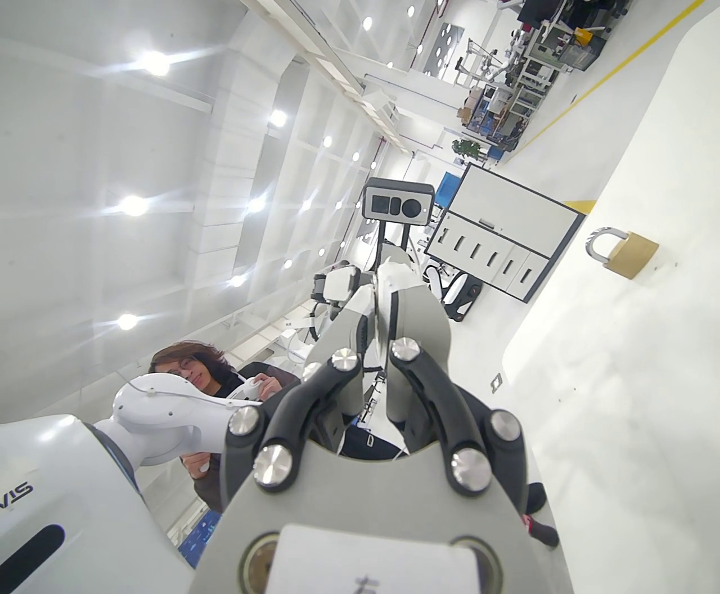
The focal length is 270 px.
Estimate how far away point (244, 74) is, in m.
3.353
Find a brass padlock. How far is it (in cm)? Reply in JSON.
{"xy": [633, 250], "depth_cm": 26.2}
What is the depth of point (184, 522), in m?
4.049
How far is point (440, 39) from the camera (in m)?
5.891
